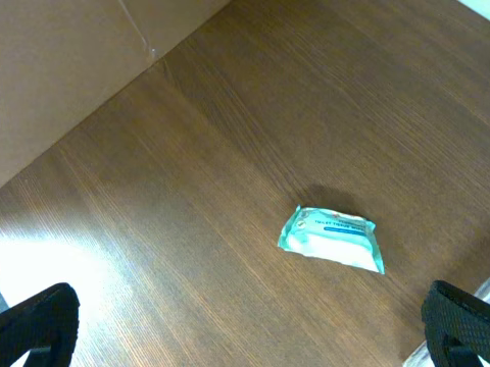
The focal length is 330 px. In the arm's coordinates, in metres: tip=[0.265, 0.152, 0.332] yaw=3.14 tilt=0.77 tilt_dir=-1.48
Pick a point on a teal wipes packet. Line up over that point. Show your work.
Teal wipes packet: pixel (329, 234)
Going straight down, the gripper lands at: (286, 293)
Error right in the image: about 0.052 m
Error up in the image: about 0.066 m
Image right, in the arm's axes = (cos(yaw), sin(yaw)) = (cos(3.14), sin(3.14)) = (-1.000, 0.002)
Image up, in the arm's axes = (-sin(yaw), cos(yaw)) = (-0.002, -1.000)
Move = error right * image right + error up * image up = 0.052 * (-1.000, 0.002) + 0.066 * (-0.002, -1.000) = (-0.052, -0.066) m
New position = tip + move = (0.265, 0.152) + (-0.052, -0.066) = (0.213, 0.086) m
Length of the move = sqrt((-0.052)^2 + (-0.066)^2) = 0.084 m
Already lined up (within 0.02 m)? 0.084 >= 0.02, so no
